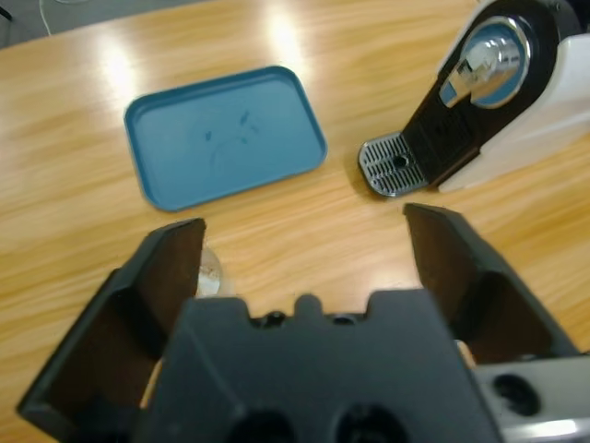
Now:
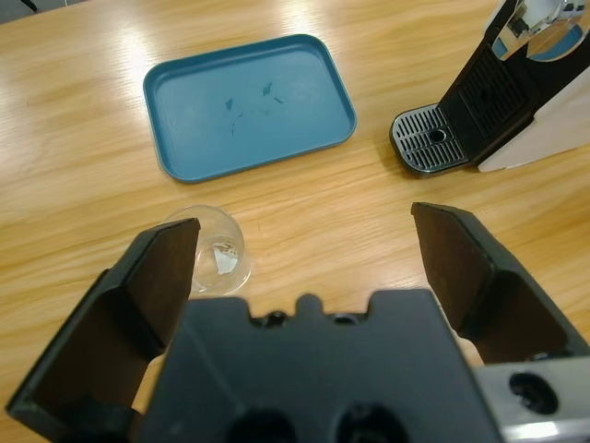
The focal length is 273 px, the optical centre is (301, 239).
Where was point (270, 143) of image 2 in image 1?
[247, 170]
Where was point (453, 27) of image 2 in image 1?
[416, 54]
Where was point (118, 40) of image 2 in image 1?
[98, 72]
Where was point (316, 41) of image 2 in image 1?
[288, 72]
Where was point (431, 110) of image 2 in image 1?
[395, 137]
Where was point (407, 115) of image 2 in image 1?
[373, 143]
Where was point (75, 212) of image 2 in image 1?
[62, 242]
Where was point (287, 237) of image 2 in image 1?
[265, 259]
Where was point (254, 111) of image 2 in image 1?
[232, 140]
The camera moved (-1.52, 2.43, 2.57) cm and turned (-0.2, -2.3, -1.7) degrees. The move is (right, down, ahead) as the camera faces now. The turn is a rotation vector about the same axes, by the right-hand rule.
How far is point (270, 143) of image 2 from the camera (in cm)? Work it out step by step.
In image 1: (247, 170)
Lens distortion: small
With the camera's turn undone = (247, 170) rotated by (0.2, 2.3, 1.7) degrees = (260, 168)
Disparity in y = 168 - 143 = 25 px
Pixels from centre = 168 - 239 = -71 px
Depth = (focal length * move down - pixels from centre * move ahead) / disparity = (273 * 2.43 - (-71) * 2.57) / 25 = (663.39 - (-182.47)) / 25 = 845.86 / 25 = 33.8 cm
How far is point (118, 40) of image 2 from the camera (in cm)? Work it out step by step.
In image 1: (98, 72)
Lens distortion: small
With the camera's turn undone = (98, 72) rotated by (0.2, 2.3, 1.7) degrees = (119, 70)
Disparity in y = 70 - 40 = 30 px
Pixels from centre = 70 - 239 = -169 px
Depth = (focal length * move down - pixels from centre * move ahead) / disparity = (273 * 2.43 - (-169) * 2.57) / 30 = (663.39 - (-434.33)) / 30 = 1097.72 / 30 = 36.6 cm
